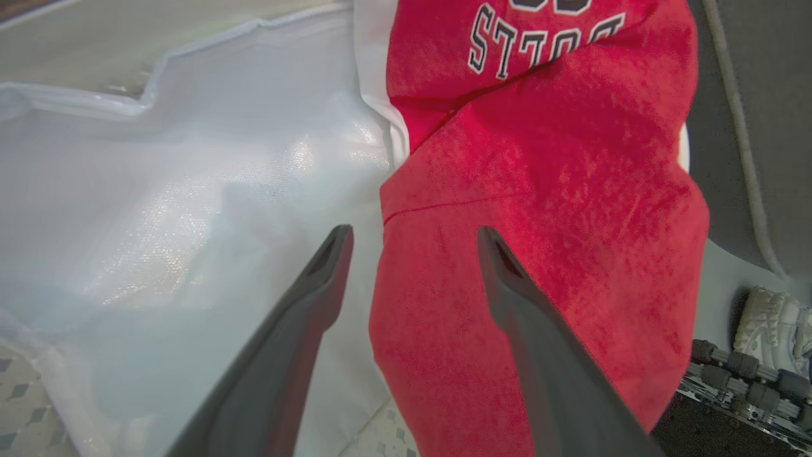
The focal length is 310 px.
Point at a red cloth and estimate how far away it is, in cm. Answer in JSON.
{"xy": [539, 223], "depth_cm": 15.2}
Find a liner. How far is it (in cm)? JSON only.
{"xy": [189, 190], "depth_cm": 15.9}
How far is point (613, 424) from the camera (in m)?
0.051
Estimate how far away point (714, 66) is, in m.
0.248
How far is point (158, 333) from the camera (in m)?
0.153
